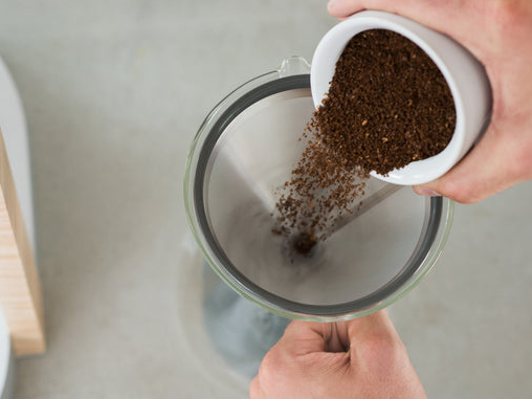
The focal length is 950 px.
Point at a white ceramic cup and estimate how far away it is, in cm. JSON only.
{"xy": [447, 63], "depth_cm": 34.9}
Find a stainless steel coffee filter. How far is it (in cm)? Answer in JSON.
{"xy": [249, 209], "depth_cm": 46.7}
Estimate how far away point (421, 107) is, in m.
0.38
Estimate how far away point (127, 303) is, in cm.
59.6
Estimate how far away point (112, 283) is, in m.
0.60
